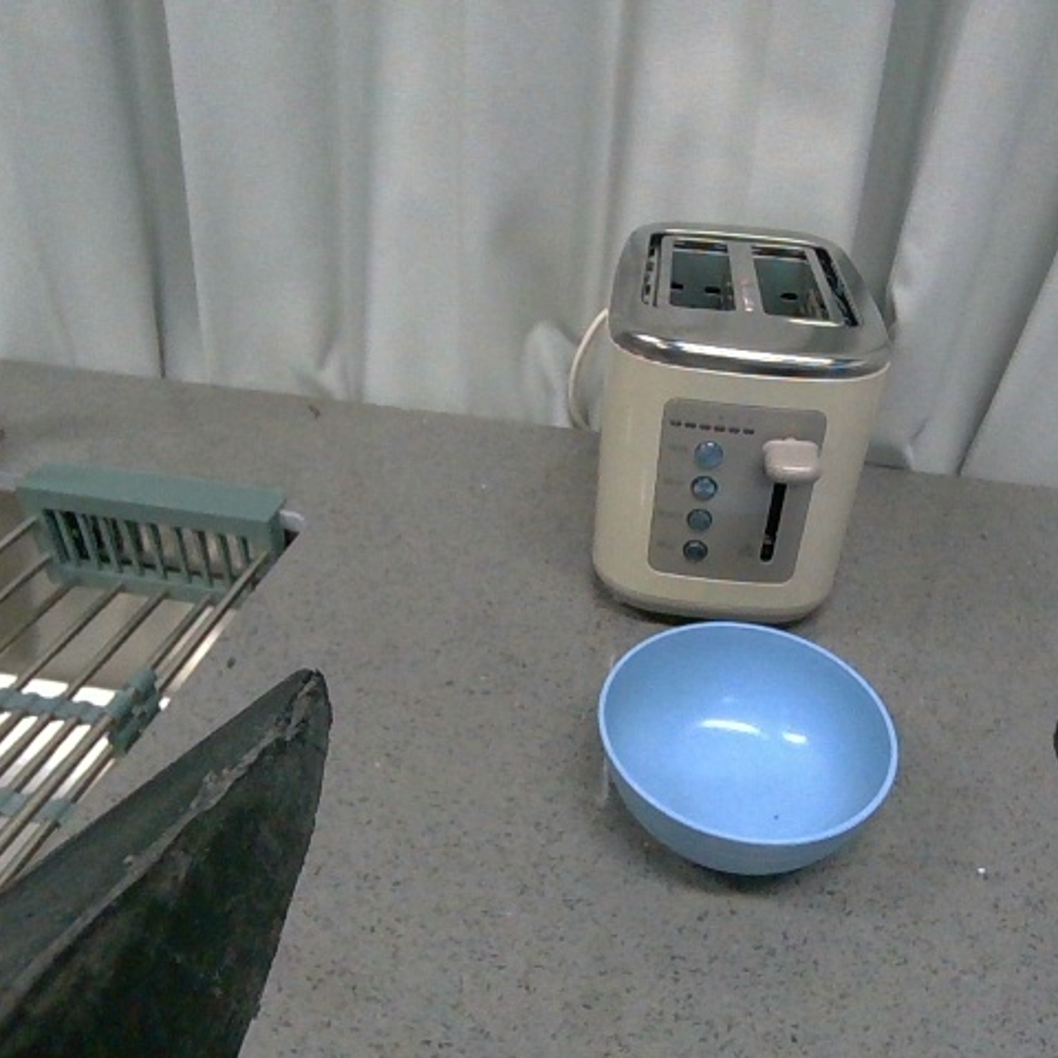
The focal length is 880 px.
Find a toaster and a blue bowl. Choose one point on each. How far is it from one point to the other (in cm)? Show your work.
Toaster: at (748, 422), depth ≈ 45.2 cm
Blue bowl: at (748, 743), depth ≈ 45.7 cm
Difference across the image ≈ 16.6 cm
Depth difference = 45.7 - 45.2 = 0.5 cm
Distance = sqrt(difference across the image^2 + depth difference^2) = sqrt(16.6^2 + 0.5^2) = 16.6 cm
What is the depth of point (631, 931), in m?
0.38
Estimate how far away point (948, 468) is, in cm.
73.3
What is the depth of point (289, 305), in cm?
73.8
